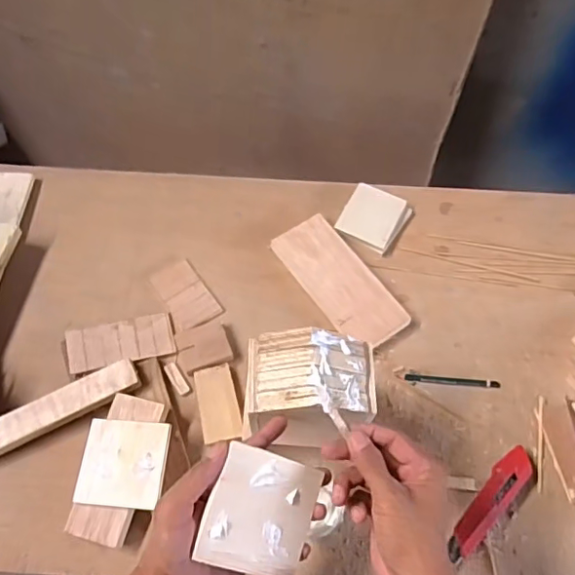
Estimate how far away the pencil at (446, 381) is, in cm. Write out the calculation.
Opposite edges: (403, 377), (500, 384)
Actual size across the line of sight ~ 12.0 cm
Apparent size = sqrt((500 - 403)**2 + (384 - 377)**2) = 97 px
Focal length ~ 540 px
Depth = focal length * actual size / apparent size = 540 * 12.0 / 97 = 66.8 cm
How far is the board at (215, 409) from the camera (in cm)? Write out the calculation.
Opposite edges: (210, 367), (226, 440)
Actual size across the line of sight ~ 8.9 cm
Apparent size = sqrt((226 - 210)**2 + (440 - 367)**2) = 75 px
Depth = focal length * actual size / apparent size = 540 * 8.9 / 75 = 64.1 cm
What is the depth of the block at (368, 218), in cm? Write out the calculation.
Opposite edges: (346, 203), (399, 232)
Actual size across the line of sight ~ 8.6 cm
Apparent size = sqrt((399 - 346)**2 + (232 - 203)**2) = 60 px
Depth = focal length * actual size / apparent size = 540 * 8.6 / 60 = 77.4 cm
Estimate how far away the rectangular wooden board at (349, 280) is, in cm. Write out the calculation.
Opposite edges: (291, 229), (389, 340)
Actual size across the line of sight ~ 19.6 cm
Apparent size = sqrt((389 - 291)**2 + (340 - 229)**2) = 148 px
Depth = focal length * actual size / apparent size = 540 * 19.6 / 148 = 71.5 cm
